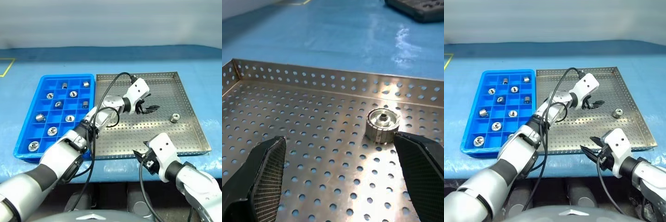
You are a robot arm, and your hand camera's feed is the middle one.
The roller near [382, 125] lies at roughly 21.6 cm from the camera.
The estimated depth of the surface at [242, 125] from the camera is 25.4 cm.
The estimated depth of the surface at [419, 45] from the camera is 40.9 cm.
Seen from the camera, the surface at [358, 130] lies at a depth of 24.3 cm.
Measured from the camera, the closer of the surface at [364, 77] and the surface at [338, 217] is the surface at [338, 217].
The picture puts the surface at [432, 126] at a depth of 24.6 cm.
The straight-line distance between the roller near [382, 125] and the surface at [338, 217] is 9.9 cm.
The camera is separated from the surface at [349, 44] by 42.2 cm.
